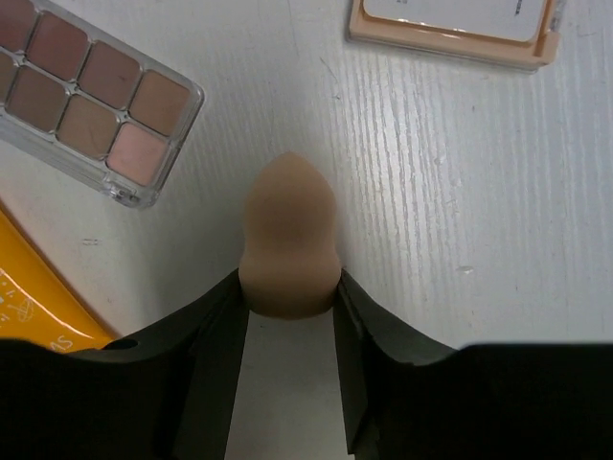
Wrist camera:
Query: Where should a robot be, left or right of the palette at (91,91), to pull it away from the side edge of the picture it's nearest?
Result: Right.
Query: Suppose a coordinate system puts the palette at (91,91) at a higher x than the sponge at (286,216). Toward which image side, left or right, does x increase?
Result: Left.
